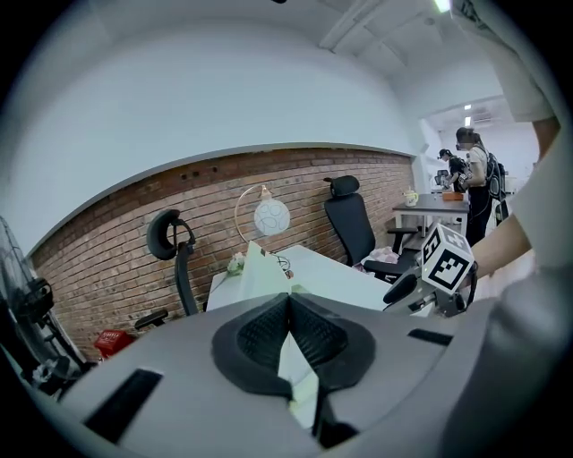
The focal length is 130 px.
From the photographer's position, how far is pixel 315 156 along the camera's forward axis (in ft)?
3.224

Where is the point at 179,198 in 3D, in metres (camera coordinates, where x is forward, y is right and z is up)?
(0.662, -0.628, 0.176)

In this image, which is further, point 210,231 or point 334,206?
point 334,206

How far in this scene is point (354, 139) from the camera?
981mm

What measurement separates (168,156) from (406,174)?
9.150ft

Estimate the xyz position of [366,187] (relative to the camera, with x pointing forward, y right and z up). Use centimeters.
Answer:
(125.0, 82.1, 42.1)

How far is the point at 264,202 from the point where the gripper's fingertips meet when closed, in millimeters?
394

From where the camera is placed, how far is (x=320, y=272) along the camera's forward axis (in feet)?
1.808

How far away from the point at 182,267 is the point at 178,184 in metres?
0.608

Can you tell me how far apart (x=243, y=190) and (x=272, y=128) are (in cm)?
42.8

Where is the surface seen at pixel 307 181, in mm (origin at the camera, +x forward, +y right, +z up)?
(975, 153, 352)

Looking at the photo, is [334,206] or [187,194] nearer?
[187,194]

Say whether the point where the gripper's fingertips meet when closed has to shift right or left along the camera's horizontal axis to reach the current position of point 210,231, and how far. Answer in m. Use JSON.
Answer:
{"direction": "left", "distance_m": 0.467}

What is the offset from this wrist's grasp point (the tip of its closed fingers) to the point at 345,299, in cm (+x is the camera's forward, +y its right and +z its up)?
(26.0, 17.1, -16.6)

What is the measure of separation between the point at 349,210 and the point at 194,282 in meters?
1.164

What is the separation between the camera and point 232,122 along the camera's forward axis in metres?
0.614

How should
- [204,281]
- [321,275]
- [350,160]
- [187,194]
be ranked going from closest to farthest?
[321,275] → [187,194] → [204,281] → [350,160]

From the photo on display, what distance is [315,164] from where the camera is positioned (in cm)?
99.1

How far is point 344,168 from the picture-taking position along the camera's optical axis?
1111mm

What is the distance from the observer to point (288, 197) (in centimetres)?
93.0

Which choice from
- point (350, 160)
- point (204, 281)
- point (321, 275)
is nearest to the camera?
point (321, 275)

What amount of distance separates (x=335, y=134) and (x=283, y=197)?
649mm

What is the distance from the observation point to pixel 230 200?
78.4 cm

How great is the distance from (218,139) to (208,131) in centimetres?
8.2

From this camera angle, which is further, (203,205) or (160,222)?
(203,205)

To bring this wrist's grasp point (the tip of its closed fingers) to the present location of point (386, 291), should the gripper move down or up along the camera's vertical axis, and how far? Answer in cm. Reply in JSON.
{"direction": "down", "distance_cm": 14.0}

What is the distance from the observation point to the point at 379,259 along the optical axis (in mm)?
843
